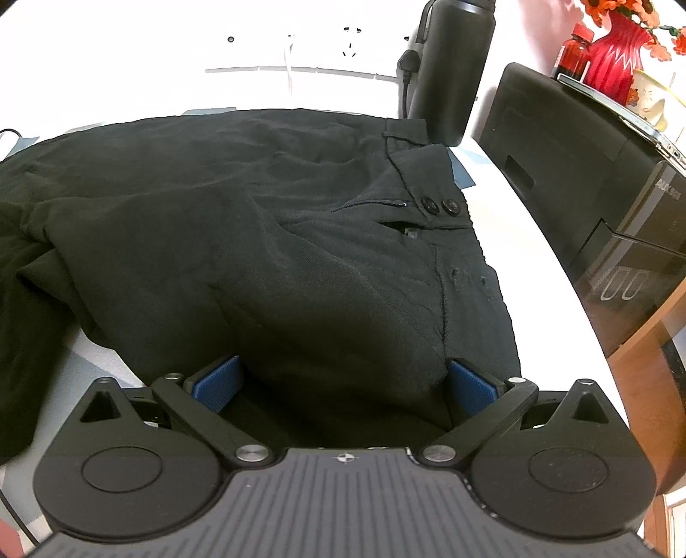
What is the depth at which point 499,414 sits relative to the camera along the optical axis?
0.227 feet

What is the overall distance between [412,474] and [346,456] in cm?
1.4

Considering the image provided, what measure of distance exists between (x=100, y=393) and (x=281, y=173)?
8.60 inches

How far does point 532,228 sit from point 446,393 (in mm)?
235

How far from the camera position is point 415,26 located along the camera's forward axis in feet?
1.065

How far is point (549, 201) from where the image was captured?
291mm

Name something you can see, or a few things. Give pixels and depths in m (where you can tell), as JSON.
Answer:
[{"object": "red vase", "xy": [618, 47]}, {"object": "black bottle", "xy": [455, 65], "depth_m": 0.298}, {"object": "black machine", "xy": [579, 180], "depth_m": 0.244}]

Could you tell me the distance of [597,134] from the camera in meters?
0.209

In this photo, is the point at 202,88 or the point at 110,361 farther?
the point at 202,88

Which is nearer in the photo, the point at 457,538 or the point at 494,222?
the point at 457,538

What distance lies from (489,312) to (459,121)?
11.59 inches

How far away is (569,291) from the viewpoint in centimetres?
22.4

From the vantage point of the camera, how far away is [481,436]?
6.1 centimetres

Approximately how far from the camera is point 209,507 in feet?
0.128

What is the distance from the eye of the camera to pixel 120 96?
1.139 ft

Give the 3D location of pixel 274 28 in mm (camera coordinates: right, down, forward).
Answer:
(-97, -343, 320)

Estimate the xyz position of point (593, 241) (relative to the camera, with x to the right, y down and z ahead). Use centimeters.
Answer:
(23.0, -4.1, 23.2)

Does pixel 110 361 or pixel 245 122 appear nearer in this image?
pixel 110 361
